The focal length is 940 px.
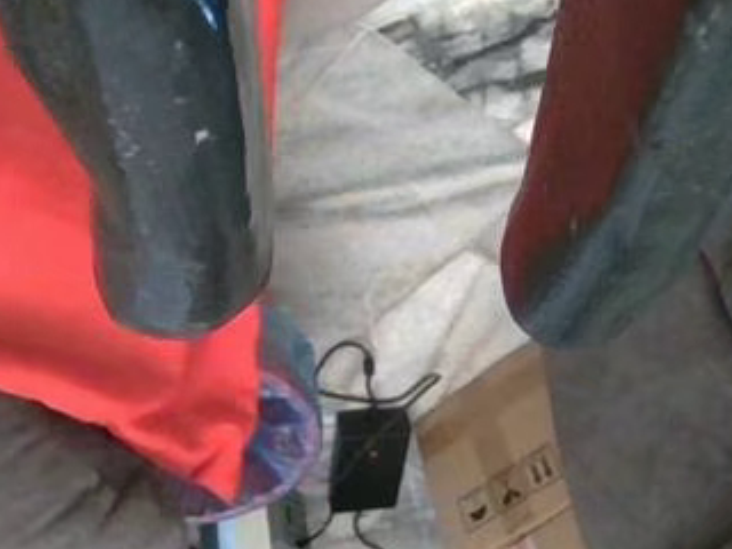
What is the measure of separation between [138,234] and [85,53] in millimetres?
21

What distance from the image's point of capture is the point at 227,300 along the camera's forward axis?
91 millimetres

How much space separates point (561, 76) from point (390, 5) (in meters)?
0.737

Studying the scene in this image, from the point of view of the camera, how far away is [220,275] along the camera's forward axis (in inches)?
3.40

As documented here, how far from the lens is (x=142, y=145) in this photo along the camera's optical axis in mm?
66

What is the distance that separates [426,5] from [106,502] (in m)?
0.564

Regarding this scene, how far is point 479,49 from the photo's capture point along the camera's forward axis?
2.752 ft

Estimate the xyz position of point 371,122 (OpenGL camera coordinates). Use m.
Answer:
(0.004, 0.141, -0.871)

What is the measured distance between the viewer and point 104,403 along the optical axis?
0.363 meters

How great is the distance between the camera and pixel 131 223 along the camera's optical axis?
2.97 inches

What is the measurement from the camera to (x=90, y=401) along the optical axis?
0.359 meters

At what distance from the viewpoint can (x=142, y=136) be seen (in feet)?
0.214

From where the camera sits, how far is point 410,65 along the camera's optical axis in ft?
2.768

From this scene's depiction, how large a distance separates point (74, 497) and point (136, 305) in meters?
0.301

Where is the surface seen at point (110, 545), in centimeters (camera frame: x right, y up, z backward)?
(-10.4, -11.1, -37.1)

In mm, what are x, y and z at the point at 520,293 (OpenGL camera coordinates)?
(17, -2, -104)
